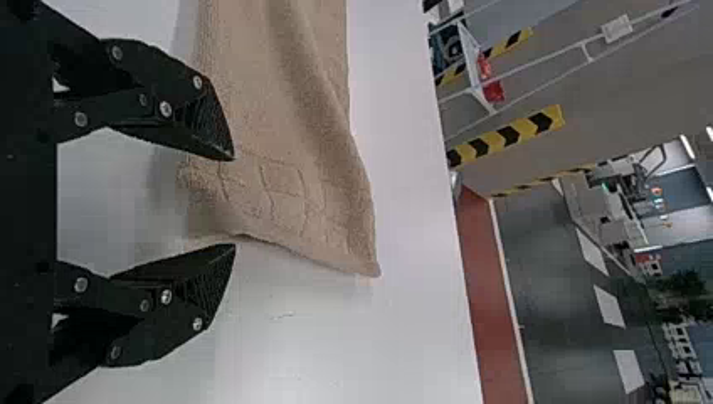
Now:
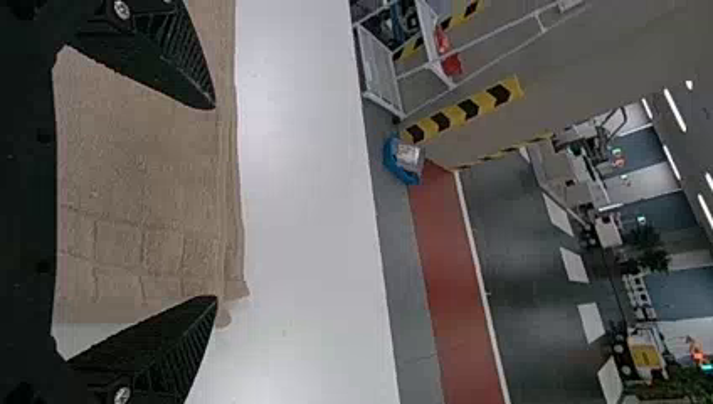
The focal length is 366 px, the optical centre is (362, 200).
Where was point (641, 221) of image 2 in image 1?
[682, 266]
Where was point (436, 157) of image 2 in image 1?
[472, 183]
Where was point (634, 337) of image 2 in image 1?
[678, 392]
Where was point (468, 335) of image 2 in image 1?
[500, 369]
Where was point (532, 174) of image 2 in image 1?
[565, 207]
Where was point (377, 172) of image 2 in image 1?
hidden
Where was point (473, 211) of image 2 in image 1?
[506, 240]
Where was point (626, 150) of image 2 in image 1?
[665, 190]
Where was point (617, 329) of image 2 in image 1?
[658, 381]
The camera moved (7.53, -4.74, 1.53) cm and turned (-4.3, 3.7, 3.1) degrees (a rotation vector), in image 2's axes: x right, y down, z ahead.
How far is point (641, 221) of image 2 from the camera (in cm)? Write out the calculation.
Match in image 1: (682, 266)
Lens distortion: small
Without the rotation = (682, 266) rotated by (4.3, -3.7, -3.1) degrees = (642, 220)
Disparity in x = 642 - 641 = 1 px, too small to triangulate
Depth ≈ 1199.5 cm
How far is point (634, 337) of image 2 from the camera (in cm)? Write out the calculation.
Match in image 1: (678, 392)
Lens distortion: small
Without the rotation = (678, 392) rotated by (4.3, -3.7, -3.1) degrees = (638, 335)
Disparity in x = 638 - 634 = 4 px, too small to triangulate
Depth ≈ 681.3 cm
